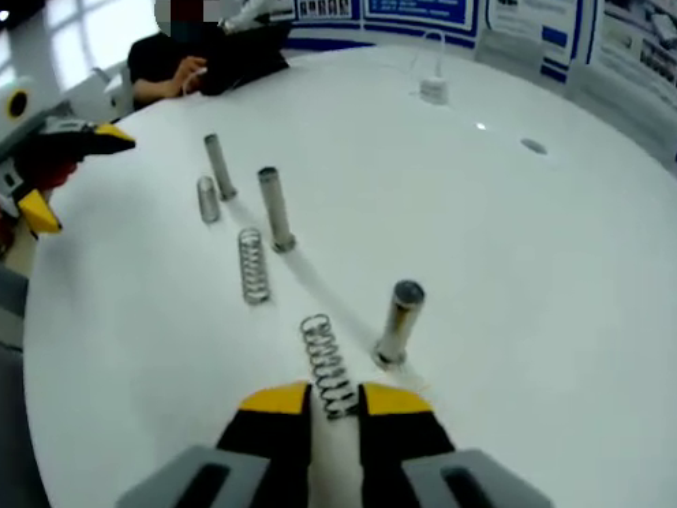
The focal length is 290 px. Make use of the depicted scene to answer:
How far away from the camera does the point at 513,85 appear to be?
1.789 feet

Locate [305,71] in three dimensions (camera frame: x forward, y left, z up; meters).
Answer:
(0.538, 0.073, 0.400)

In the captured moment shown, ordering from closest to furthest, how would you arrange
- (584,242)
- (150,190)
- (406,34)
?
(584,242)
(150,190)
(406,34)

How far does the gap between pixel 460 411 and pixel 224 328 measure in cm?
13.1

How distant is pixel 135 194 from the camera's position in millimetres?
247

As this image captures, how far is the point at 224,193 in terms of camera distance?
0.731ft

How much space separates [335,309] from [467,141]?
25.7cm

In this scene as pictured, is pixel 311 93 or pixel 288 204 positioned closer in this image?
pixel 288 204

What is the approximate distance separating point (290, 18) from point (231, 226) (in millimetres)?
3984

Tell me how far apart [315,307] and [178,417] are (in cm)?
9.8

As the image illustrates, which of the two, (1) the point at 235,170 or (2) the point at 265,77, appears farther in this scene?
(2) the point at 265,77

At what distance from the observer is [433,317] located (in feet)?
0.49

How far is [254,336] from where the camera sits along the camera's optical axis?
0.477ft

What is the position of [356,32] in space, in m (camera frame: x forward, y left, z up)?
(2.226, -0.187, 2.193)

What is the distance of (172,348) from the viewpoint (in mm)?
138

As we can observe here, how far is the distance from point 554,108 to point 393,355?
2.257 ft

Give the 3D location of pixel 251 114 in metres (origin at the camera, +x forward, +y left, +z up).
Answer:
(0.365, 0.124, 0.200)

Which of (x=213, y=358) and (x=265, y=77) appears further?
(x=265, y=77)

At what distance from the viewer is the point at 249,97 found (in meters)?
0.43

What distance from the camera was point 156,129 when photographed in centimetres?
38.1

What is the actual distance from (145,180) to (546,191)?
42.7 cm

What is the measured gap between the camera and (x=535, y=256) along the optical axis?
17.5cm

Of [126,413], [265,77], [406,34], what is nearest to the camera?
[126,413]
